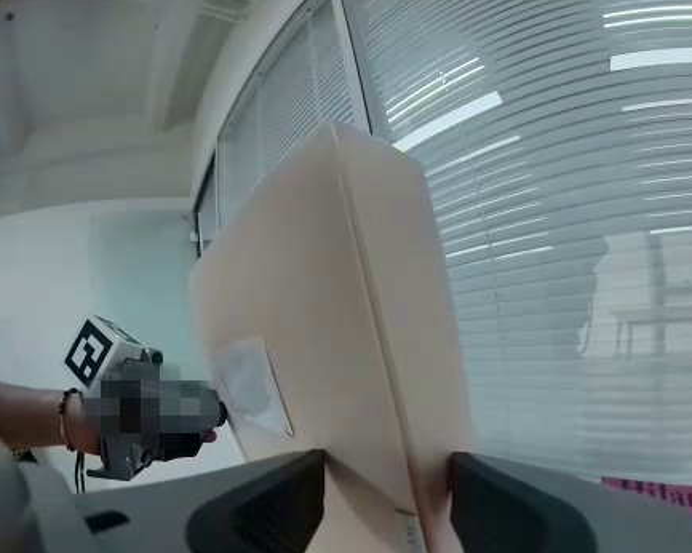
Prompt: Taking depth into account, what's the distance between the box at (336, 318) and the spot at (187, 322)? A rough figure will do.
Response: approx. 2192 mm

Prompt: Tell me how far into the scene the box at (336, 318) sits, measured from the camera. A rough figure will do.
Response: approx. 75 mm

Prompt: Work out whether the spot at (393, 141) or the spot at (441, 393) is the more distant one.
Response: the spot at (393, 141)

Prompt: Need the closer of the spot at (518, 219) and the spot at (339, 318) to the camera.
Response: the spot at (339, 318)

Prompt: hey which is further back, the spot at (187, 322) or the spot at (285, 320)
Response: the spot at (187, 322)

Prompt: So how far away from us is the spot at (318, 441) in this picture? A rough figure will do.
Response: approx. 86 mm

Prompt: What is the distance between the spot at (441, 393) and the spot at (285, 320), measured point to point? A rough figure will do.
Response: approx. 67 mm

